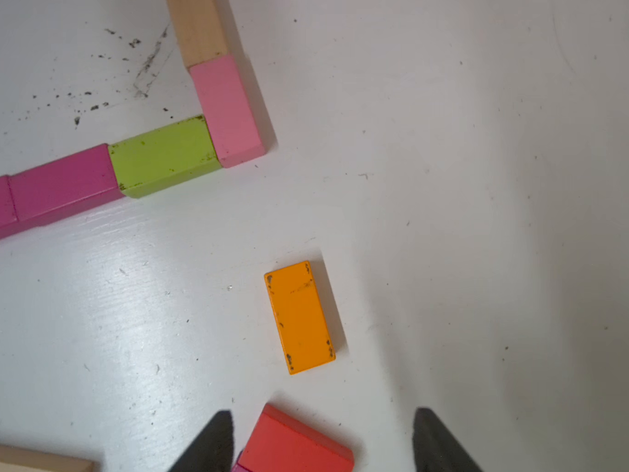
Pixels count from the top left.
**Work out how far the orange block seen at (299, 317) is from the camera's viewpoint. (Unit: metres)**
~0.18 m

**Width of the orange block seen at (299, 317) please. (Unit: metres)**
~0.03 m

**How far is the red block seen at (297, 457) located from the orange block seen at (299, 317) in metres?**
~0.07 m

**Is it the red block seen at (297, 457) or the table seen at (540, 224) that's farther from the camera?**
The table

